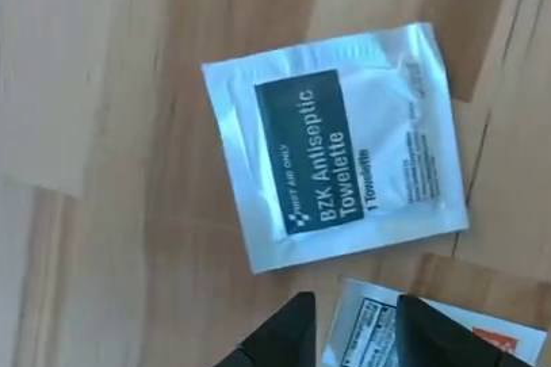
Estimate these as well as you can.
wrist-cam vertical offset from the gripper axis to the thin white packet at x=331, y=107:
up by 2.0 inches
fingertip approach distance the thin white packet at x=331, y=107:
0.7 inches
